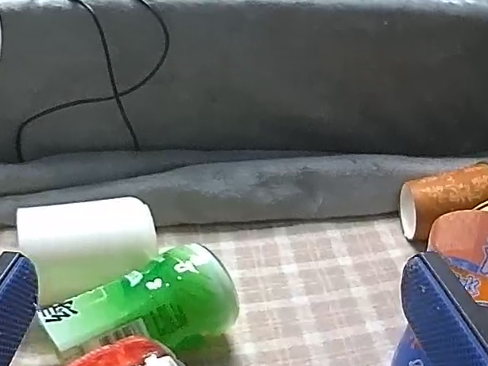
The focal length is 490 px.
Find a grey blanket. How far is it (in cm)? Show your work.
Location: (182, 186)
Endpoints: (196, 152), (198, 224)
Size in the image = √((198 - 196)² + (224 - 152)²) = 72 px
True size ≈ 6.7 cm
Depth = focal length · true size / size in the image = 490 · 6.7 / 72 = 45.6 cm
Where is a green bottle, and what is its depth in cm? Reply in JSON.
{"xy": [182, 297], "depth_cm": 28.0}
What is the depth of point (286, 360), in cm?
29.9
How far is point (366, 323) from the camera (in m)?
0.327
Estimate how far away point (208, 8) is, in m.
0.416
